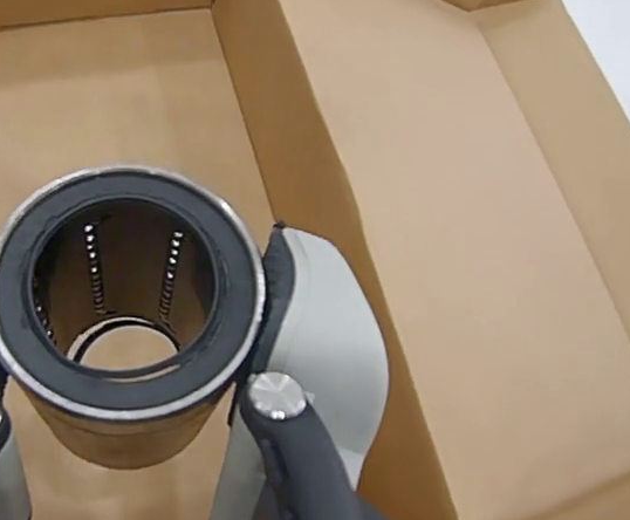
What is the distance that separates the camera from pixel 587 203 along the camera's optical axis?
398mm

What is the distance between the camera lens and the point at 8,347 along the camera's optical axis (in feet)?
0.29

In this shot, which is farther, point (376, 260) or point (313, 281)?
point (376, 260)

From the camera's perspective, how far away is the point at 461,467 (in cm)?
21.9

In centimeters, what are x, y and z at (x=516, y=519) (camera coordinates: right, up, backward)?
(7.3, -9.6, -22.8)

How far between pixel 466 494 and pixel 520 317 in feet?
0.34

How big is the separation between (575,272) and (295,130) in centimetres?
19.2

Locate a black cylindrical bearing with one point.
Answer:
[123,306]

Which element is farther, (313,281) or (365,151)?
(365,151)

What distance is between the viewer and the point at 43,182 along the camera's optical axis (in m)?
0.27

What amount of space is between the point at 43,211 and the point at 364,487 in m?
0.20

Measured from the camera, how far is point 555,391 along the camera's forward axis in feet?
0.94

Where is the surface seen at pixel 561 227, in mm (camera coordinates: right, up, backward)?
(141, 19, -378)

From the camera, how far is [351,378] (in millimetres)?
101

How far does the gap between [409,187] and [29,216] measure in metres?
0.20

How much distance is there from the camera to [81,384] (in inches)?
3.59

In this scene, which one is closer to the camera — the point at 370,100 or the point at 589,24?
the point at 370,100

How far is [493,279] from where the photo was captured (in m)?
0.29
